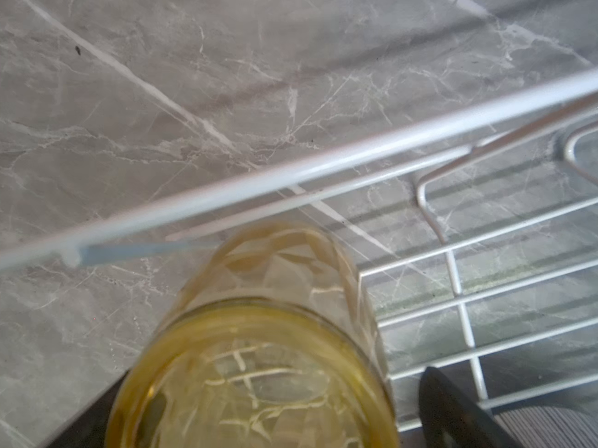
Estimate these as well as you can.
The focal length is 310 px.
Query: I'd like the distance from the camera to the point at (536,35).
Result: 16.8 cm
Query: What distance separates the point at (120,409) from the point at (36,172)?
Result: 17.0 cm
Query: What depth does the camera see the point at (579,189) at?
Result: 17.5 cm
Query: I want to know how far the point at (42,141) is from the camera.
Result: 16.8 cm
